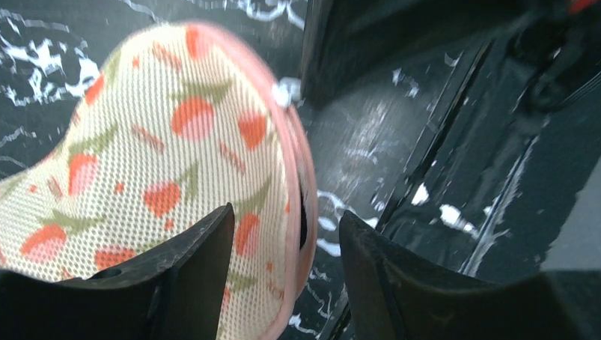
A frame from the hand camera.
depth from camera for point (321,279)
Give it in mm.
246mm

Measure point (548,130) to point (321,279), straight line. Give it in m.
0.211m

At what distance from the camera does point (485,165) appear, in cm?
25.5cm

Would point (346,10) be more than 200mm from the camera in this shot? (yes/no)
no

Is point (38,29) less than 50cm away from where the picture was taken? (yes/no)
yes

